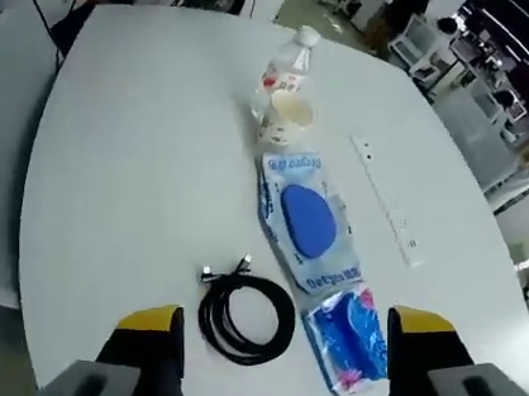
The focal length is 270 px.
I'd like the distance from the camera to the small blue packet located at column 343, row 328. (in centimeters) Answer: 29.7 cm
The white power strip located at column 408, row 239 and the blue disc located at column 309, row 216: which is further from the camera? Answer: the white power strip
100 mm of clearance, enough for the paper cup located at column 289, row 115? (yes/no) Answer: yes
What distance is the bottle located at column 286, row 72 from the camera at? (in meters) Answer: 0.362 m
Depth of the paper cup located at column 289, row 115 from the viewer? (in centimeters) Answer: 36.8 cm
